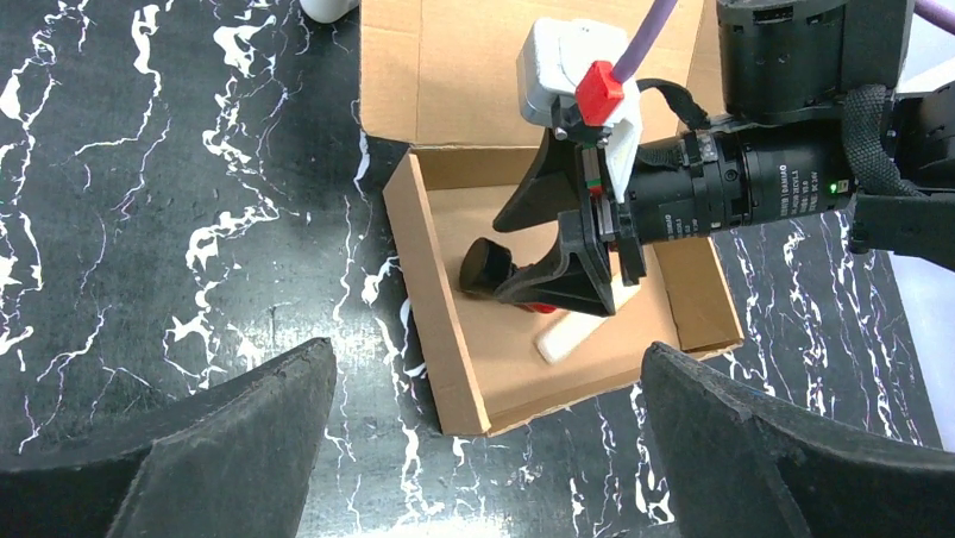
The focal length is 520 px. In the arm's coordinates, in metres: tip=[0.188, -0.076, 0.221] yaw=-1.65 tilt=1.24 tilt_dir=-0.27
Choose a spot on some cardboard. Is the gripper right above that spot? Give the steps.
Cardboard: pixel (439, 44)
Going straight down, the gripper lands at: (331, 409)
Error right in the picture ≈ 0.020 m
Error up in the picture ≈ 0.207 m
Picture right, in the arm's axes = (cos(yaw), sin(yaw)) = (cos(-1.65), sin(-1.65)) = (-0.079, -0.997)
Picture up, in the arm's axes = (-sin(yaw), cos(yaw)) = (0.997, -0.079)
Move = error right × picture right + error up × picture up = 0.020 × (-0.079, -0.997) + 0.207 × (0.997, -0.079) = (0.205, -0.036) m
New position = tip + move = (0.188, -0.076) + (0.205, -0.036) = (0.393, -0.112) m
Length of the move = √(0.205² + (-0.036)²) = 0.208 m
Lined up (within 0.02 m)? 0.208 ≥ 0.02, so no
